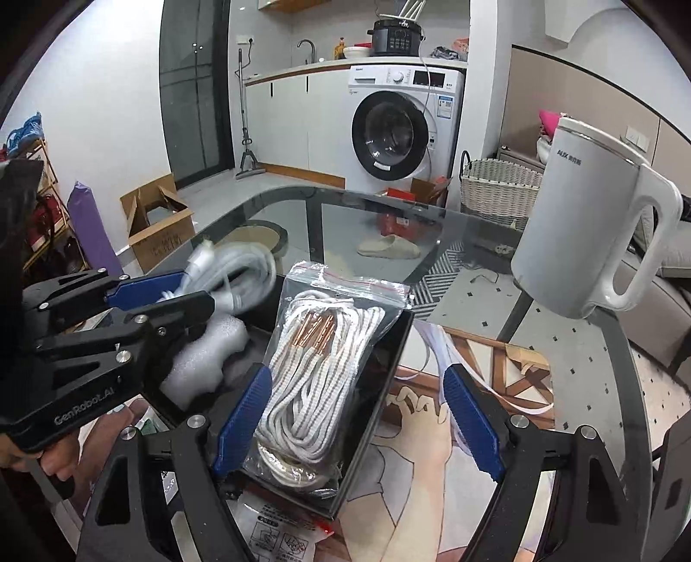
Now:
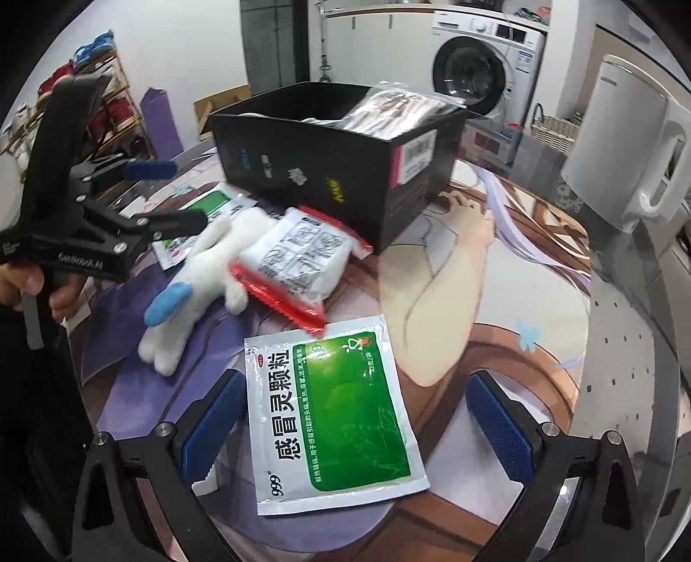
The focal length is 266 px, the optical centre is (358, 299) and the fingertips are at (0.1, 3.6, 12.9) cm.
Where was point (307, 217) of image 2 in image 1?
[261, 513]
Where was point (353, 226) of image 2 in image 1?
[305, 501]
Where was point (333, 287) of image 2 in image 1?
out of view
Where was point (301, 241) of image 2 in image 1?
[268, 545]
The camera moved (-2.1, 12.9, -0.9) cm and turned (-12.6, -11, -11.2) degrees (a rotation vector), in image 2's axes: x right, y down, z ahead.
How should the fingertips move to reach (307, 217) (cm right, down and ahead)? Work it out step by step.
Match in image 1: (261, 513)
Lens distortion: too large to triangulate
Depth: about 14.3 cm
Right of the camera: about -2.9 cm
Down from the camera: about -4.6 cm
From the fingertips = (right, down, depth) - fingertips = (-2.9, -4.6, 14.3) - (0.1, 3.6, 12.9) = (-3.0, -8.2, 1.4) cm
Between the fingers? no
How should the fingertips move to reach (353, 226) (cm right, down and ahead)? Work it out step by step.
Match in image 1: (305, 501)
Lens distortion: too large to triangulate
Depth: about 15.3 cm
Right of the camera = (x - centre x) * depth / focal length = (353 - 358) * 15.3 / 266 = -0.3 cm
Down from the camera = (y - centre y) * depth / focal length = (226 - 299) * 15.3 / 266 = -4.2 cm
From the fingertips = (right, down, depth) - fingertips = (-0.3, -4.2, 15.3) - (0.1, 3.6, 12.9) = (-0.4, -7.8, 2.4) cm
Between the fingers? no
